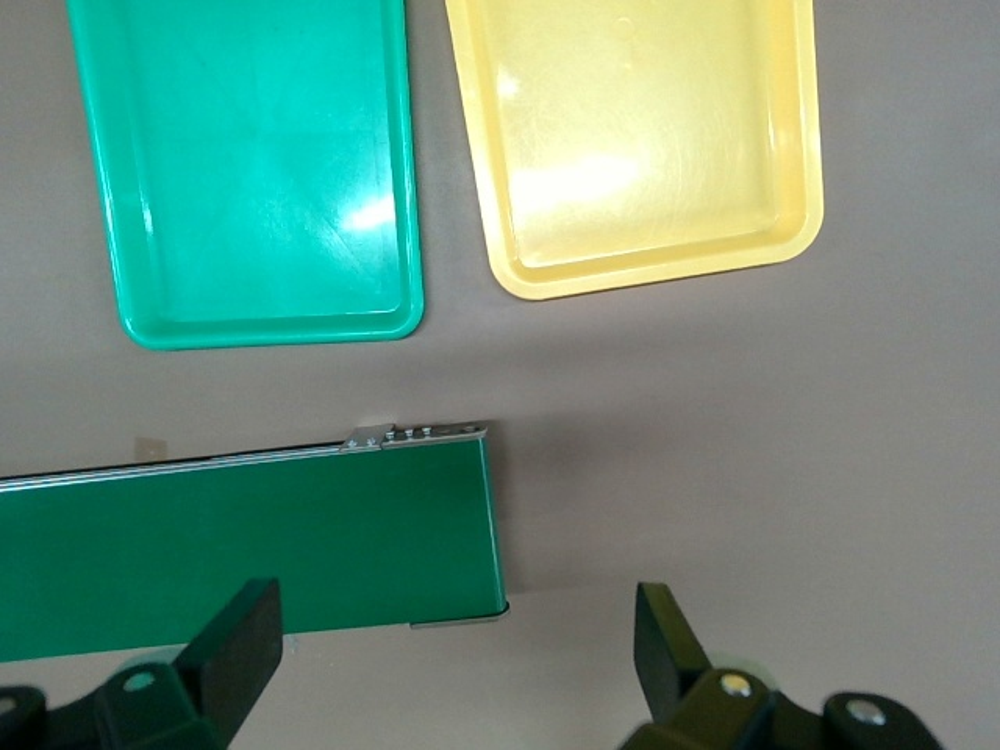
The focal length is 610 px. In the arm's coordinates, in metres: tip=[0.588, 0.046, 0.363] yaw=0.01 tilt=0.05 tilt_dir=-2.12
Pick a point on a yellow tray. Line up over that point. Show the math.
Yellow tray: pixel (644, 132)
Where the gripper would land: (498, 380)
Gap right in the image: about 0.120 m
Gap up in the image: about 0.204 m
Image right, in the arm's axes = (cos(yaw), sin(yaw)) = (cos(0.01), sin(0.01)) = (1.000, 0.010)
Image up, in the arm's axes = (-sin(yaw), cos(yaw)) = (-0.010, 1.000)
Move = gap right * image right + gap up * image up = 0.120 * (1.000, 0.010) + 0.204 * (-0.010, 1.000) = (0.118, 0.205) m
Goal = tip + move = (0.588, 0.046) + (0.118, 0.205) = (0.706, 0.251) m
Distance to move = sqrt(0.118^2 + 0.205^2) = 0.237 m
Lined up already (within 0.02 m)? 0.237 >= 0.02, so no
